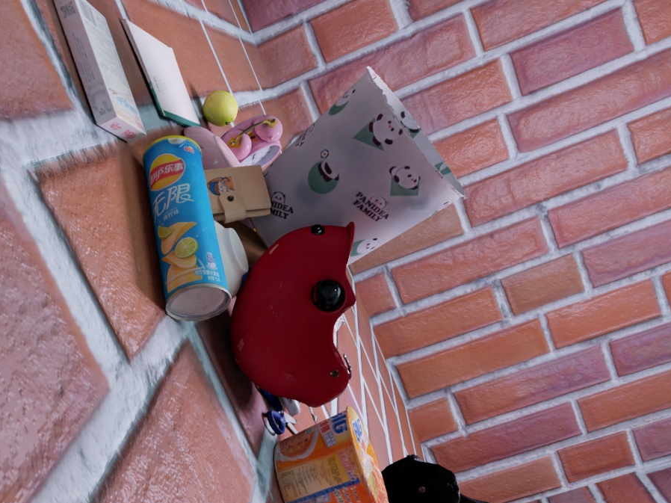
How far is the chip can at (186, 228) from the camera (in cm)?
76.3
